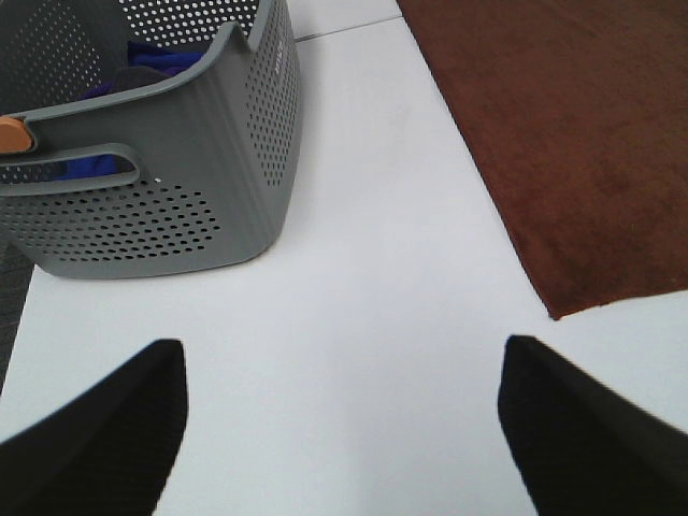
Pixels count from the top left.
Measured from the camera, the spot at [218, 449] is 0.37 meters away.
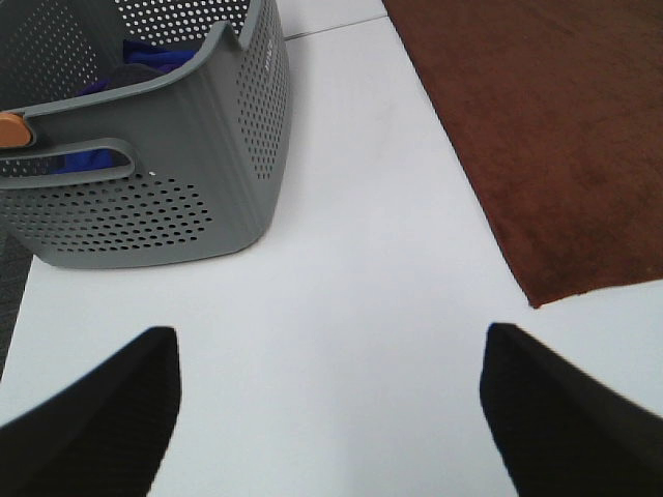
Measured from the camera, the spot at [638, 459] is 0.07 meters away.
